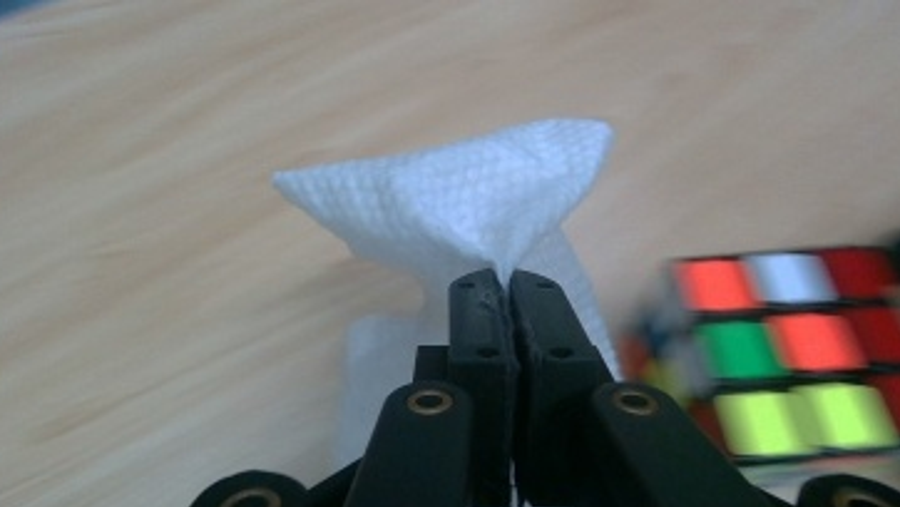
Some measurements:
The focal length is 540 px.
Can you confirm whether the cube at column 804, row 361 is wider than 0.9 centimeters? Answer yes or no. Answer: yes
Horizontal direction for moving the cube at column 804, row 361 to the white tissue? (left/right) Answer: left
If the cube at column 804, row 361 is your reference, is the white tissue up or down in this image? Answer: up
